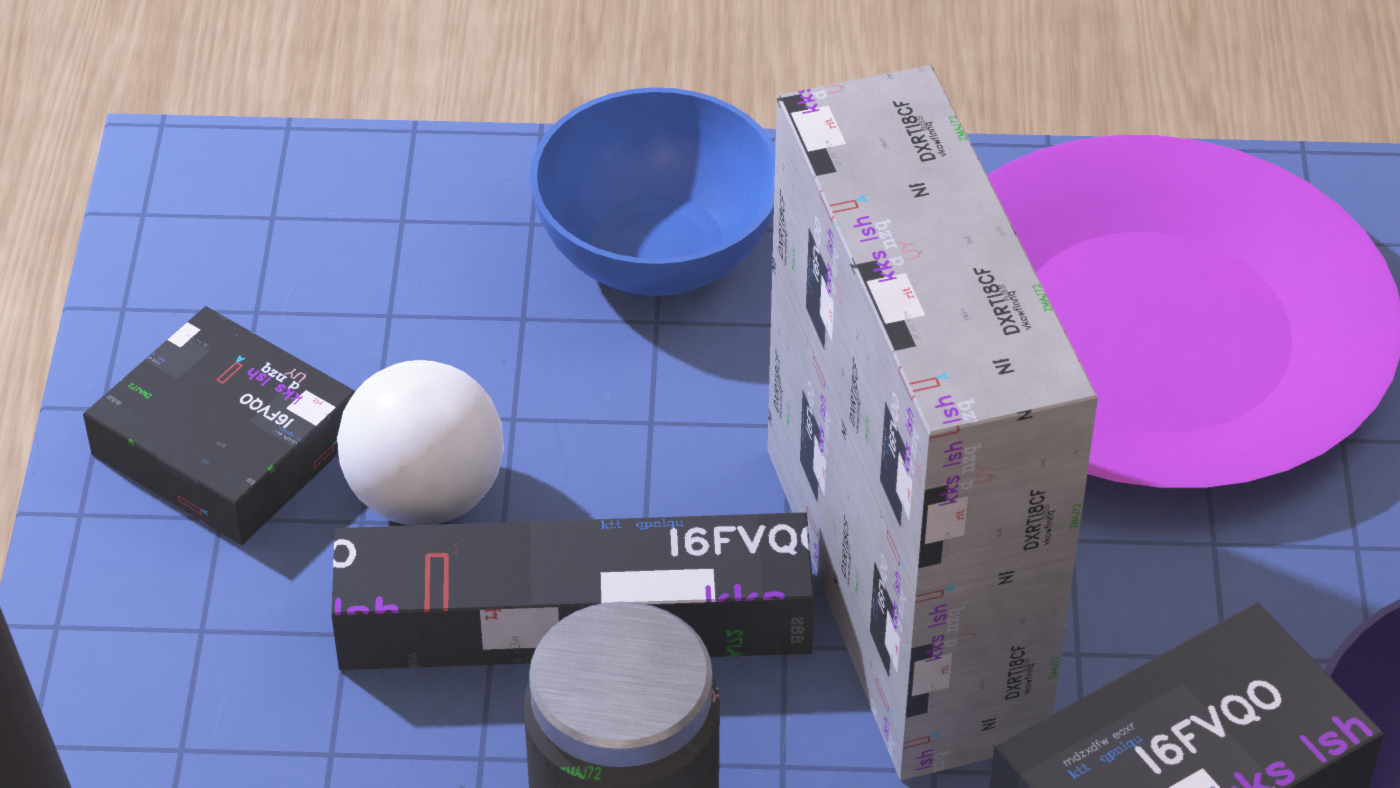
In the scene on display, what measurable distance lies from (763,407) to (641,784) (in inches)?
10.41

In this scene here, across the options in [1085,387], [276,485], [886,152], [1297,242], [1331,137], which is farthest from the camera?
[1331,137]

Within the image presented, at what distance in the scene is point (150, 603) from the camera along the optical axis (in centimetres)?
127.1

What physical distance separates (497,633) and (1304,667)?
0.337m

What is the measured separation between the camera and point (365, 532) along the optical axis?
1248mm

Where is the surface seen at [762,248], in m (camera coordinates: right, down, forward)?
(0.028, -0.064, 1.403)

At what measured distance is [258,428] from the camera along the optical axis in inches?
51.04

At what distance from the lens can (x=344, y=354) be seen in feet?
4.464

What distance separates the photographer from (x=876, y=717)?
123.0cm

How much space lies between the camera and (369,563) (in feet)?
4.060

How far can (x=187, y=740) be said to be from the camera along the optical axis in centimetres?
122.6

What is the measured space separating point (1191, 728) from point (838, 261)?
0.219 meters

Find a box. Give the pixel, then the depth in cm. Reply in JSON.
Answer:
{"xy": [563, 572], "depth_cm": 123.5}

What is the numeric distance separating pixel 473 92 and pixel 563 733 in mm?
1594

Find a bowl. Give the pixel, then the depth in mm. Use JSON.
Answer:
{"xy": [655, 188], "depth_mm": 1418}

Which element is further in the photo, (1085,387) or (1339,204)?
(1339,204)

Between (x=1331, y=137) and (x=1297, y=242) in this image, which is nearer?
(x=1297, y=242)

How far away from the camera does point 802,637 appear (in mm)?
1245

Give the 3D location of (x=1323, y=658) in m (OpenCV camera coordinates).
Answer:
(0.245, 0.104, 1.253)
